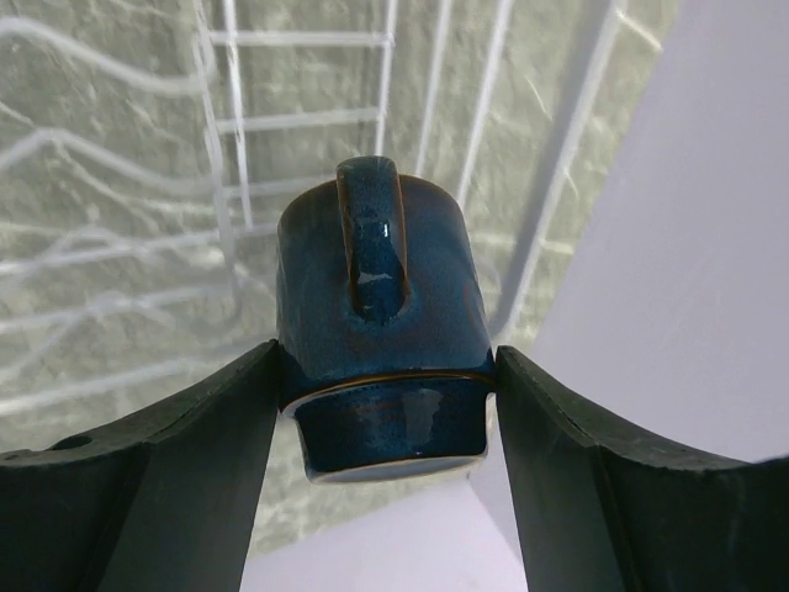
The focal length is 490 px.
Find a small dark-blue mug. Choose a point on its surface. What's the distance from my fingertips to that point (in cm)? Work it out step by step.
Where the fingertips would meet: pixel (386, 353), depth ≈ 14.9 cm
Small dark-blue mug: pixel (387, 357), depth ≈ 11.4 cm
Forward = object depth − fingertip depth = 11.4 − 14.9 = -3.5 cm
Right of the fingertips ≈ 0.2 cm
Down from the fingertips ≈ -0.4 cm
Straight-line distance = √(forward² + right² + down²) = √((-3.5)² + 0.2² + (-0.4)²) = 3.5 cm
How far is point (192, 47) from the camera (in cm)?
18.5
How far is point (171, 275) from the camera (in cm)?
24.2
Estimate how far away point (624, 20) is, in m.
0.268
